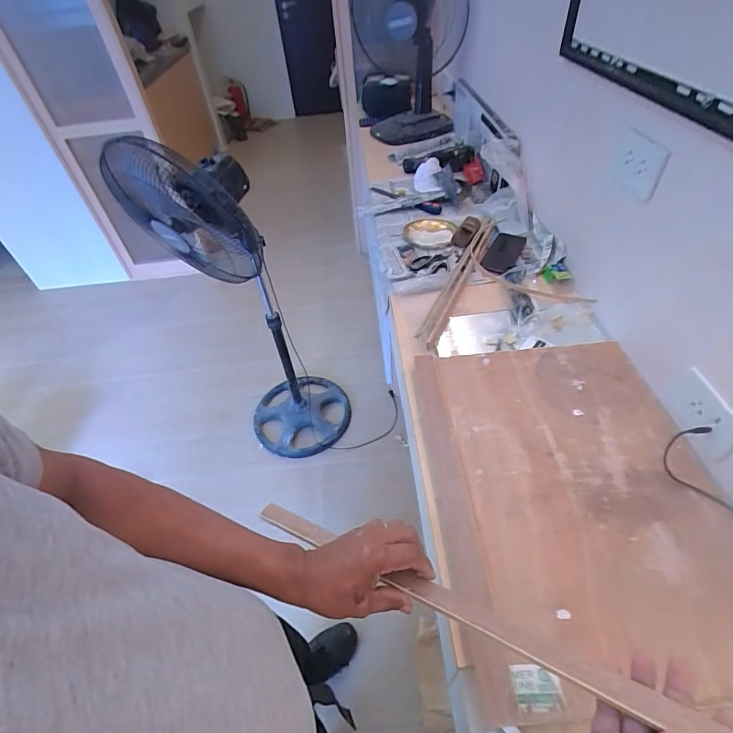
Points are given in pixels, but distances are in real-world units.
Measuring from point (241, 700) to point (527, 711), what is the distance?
0.36 m

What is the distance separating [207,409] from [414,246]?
4.251 feet

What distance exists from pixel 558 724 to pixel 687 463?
39.8 centimetres

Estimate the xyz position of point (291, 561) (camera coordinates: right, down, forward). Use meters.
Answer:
(-0.076, 0.198, 0.420)

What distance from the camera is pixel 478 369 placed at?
0.78 meters

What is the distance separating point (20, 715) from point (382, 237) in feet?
3.78

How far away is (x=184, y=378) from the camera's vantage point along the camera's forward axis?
207.1 cm

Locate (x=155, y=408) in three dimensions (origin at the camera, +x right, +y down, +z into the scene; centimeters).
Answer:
(-97.5, 19.5, 191.6)

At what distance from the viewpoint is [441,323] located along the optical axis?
2.874 feet

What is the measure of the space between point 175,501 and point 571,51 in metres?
1.01

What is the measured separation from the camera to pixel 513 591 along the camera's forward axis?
525mm

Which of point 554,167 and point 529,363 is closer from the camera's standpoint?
point 529,363

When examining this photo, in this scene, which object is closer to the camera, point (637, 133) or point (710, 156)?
point (710, 156)

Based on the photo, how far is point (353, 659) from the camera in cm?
118.0

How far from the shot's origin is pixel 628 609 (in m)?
0.51

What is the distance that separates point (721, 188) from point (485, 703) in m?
0.78

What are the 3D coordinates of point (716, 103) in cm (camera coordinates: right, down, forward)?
(44.7, -33.6, 52.9)

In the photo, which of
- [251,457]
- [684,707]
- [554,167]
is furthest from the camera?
[251,457]

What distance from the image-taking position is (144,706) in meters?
0.20

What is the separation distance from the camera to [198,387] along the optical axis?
2022 mm

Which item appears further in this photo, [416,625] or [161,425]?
[161,425]

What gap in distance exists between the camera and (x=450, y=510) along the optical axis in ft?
1.98

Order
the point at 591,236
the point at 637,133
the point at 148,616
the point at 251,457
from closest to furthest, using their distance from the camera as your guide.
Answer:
the point at 148,616 → the point at 637,133 → the point at 591,236 → the point at 251,457
